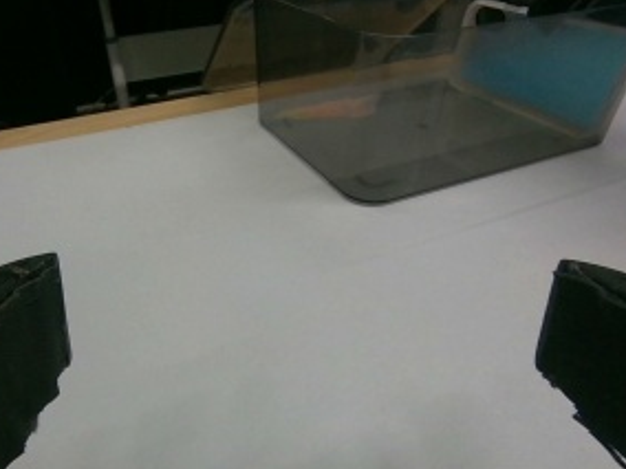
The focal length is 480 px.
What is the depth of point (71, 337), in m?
0.22
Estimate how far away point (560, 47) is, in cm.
28.2
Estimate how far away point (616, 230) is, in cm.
27.2
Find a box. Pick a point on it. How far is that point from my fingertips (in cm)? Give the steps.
Where the fingertips would meet: at (298, 289), depth: about 11.4 cm
Box: at (428, 89), depth: about 26.0 cm
Ahead = object depth - fingertip depth = 26.0 - 11.4 = 14.6 cm
Right of the fingertips: about 8.4 cm
Down from the fingertips: about -10.0 cm
Total distance = sqrt(ahead^2 + right^2 + down^2) = sqrt(14.6^2 + 8.4^2 + (-10.0)^2) = 19.6 cm
